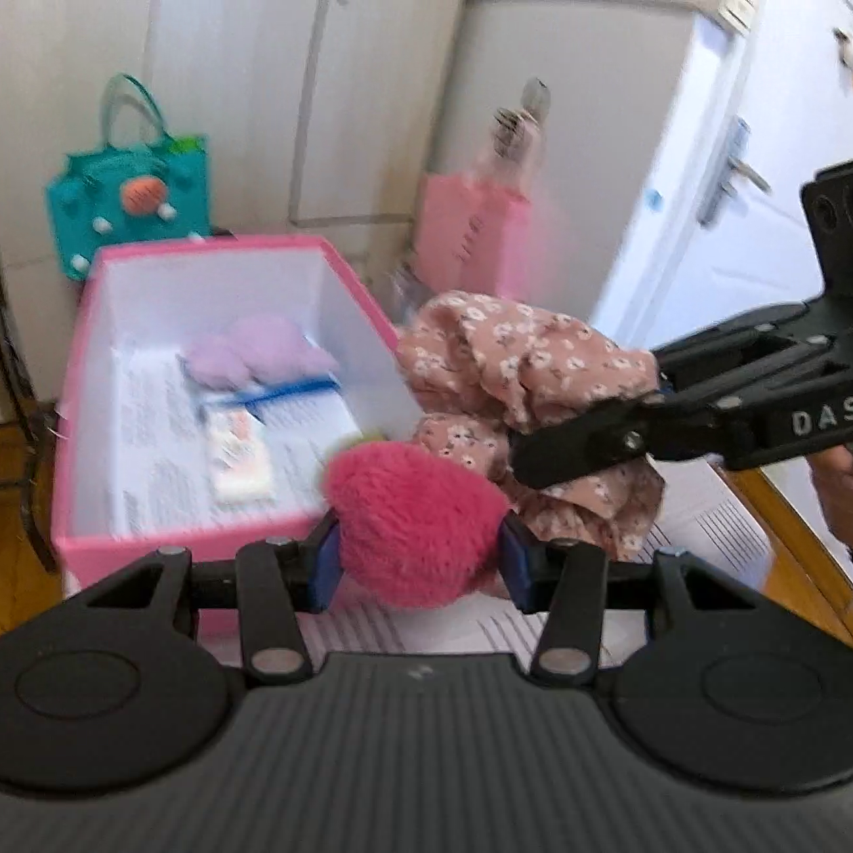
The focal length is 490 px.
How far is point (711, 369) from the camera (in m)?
0.169
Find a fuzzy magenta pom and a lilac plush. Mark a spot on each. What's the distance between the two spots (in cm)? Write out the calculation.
Fuzzy magenta pom: at (421, 520), depth ≈ 12.8 cm
Lilac plush: at (268, 350), depth ≈ 37.3 cm
Gap in the image plane ≈ 13.9 cm
Depth gap = 37.3 − 12.8 = 24.5 cm
Total distance = √(gap in the image plane² + depth gap²) = √(13.9² + 24.5²) = 28.2 cm
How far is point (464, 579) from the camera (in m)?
0.128
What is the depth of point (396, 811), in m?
0.035
